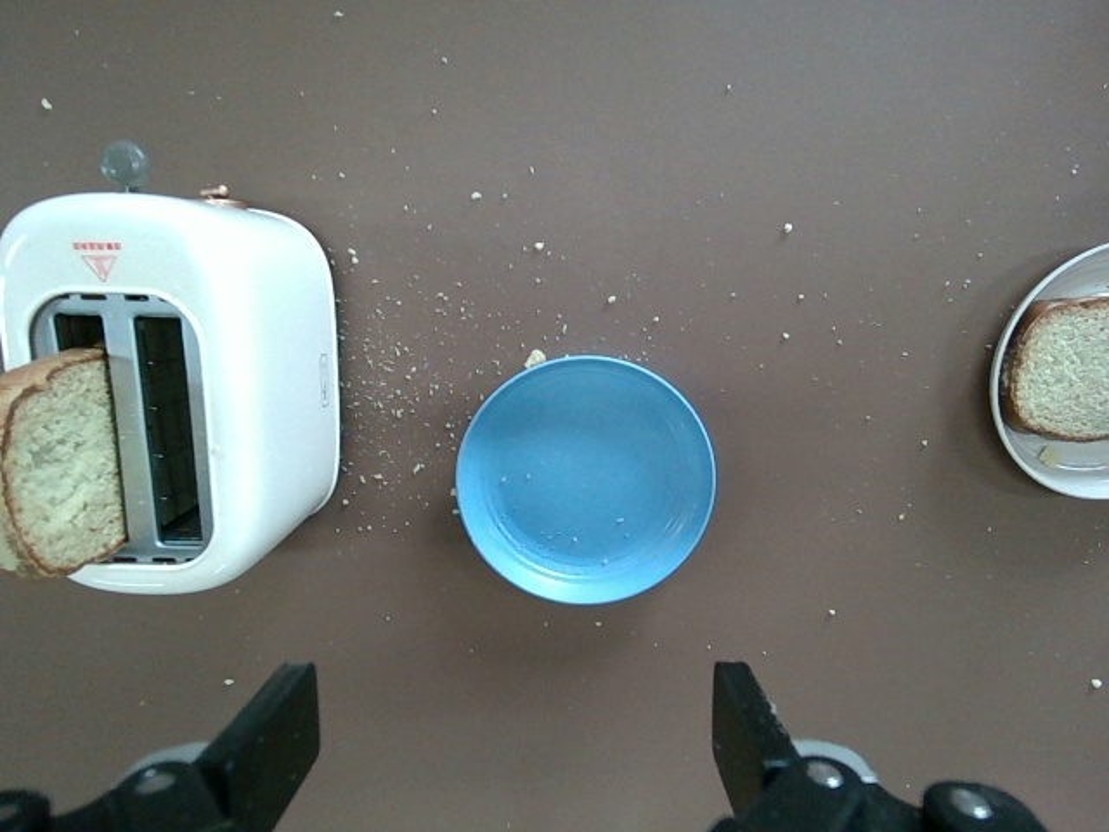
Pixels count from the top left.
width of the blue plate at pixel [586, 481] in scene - 20 centimeters
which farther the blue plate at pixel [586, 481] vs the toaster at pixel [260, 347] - The blue plate
